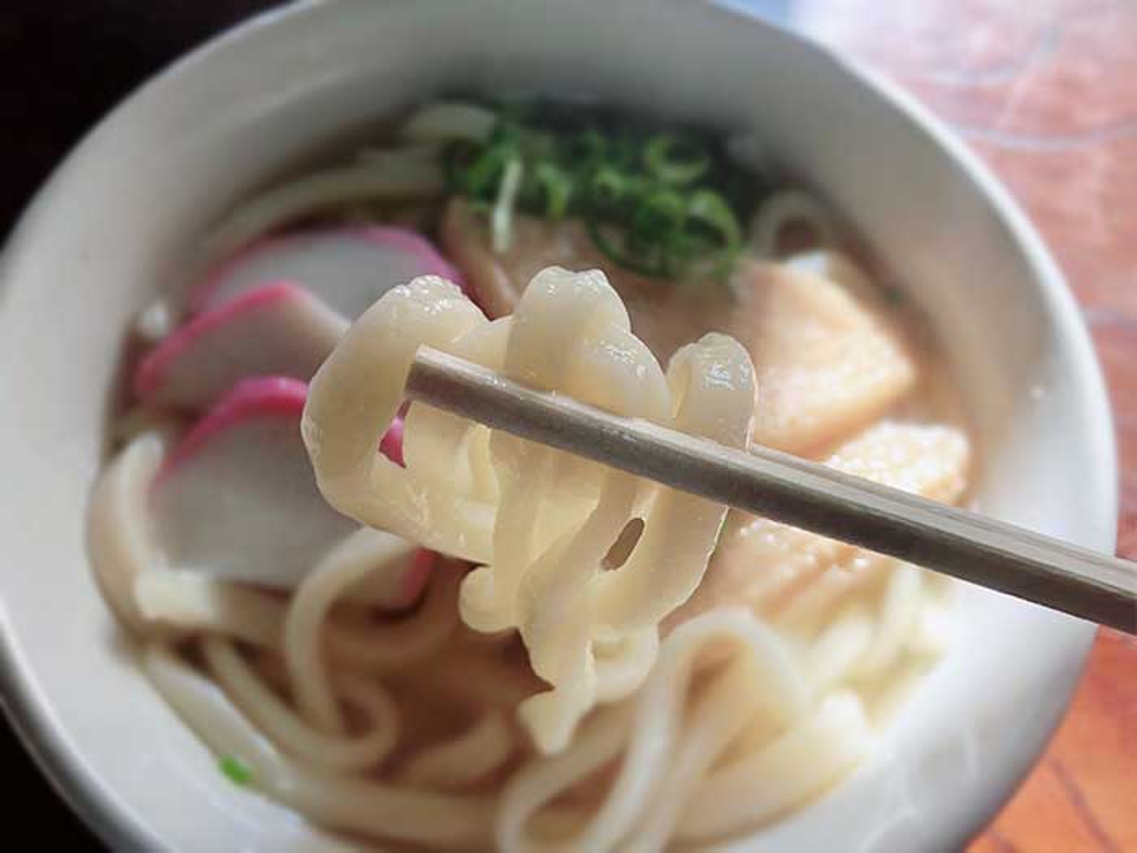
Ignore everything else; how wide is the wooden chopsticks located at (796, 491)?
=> Roughly 0.7 cm.
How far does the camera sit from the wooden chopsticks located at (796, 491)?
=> Roughly 20.7 cm.
